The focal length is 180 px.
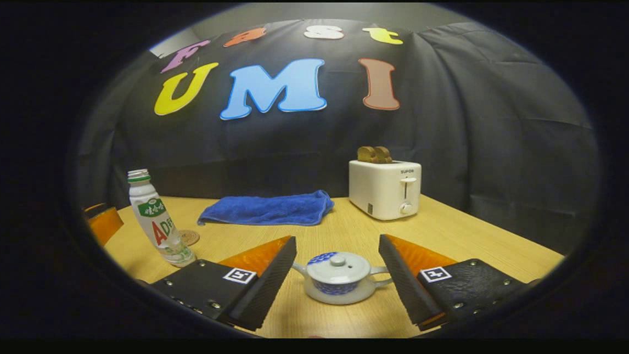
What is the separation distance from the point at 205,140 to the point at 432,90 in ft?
3.032

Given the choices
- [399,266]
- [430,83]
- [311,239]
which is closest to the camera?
[399,266]

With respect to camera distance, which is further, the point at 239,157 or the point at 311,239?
the point at 239,157

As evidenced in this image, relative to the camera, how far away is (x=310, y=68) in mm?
511

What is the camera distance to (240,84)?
52.0cm

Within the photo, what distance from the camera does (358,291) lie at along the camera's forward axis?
5.15 inches

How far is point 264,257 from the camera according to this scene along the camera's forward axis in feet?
0.348

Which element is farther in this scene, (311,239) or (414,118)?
(414,118)

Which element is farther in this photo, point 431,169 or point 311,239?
point 431,169

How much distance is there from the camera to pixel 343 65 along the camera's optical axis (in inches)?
19.98

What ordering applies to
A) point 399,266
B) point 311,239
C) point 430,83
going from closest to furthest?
point 399,266, point 311,239, point 430,83

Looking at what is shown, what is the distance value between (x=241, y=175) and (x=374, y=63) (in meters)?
0.688

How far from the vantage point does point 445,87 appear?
1.531ft

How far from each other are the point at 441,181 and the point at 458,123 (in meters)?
0.271

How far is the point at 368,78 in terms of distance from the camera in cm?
51.9

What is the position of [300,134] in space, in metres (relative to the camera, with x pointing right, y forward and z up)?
(-0.048, 0.575, 0.163)

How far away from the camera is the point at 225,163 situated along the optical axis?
59.9 cm

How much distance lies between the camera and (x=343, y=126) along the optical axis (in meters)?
0.567

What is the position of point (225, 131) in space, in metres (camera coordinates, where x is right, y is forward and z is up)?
(-0.331, 0.569, 0.188)

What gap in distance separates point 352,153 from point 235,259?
54.5 centimetres

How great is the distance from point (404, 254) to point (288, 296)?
0.456 feet

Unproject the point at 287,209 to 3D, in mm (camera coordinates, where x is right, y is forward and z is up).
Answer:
(-63, 401, -86)

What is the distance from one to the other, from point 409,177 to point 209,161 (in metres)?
0.677
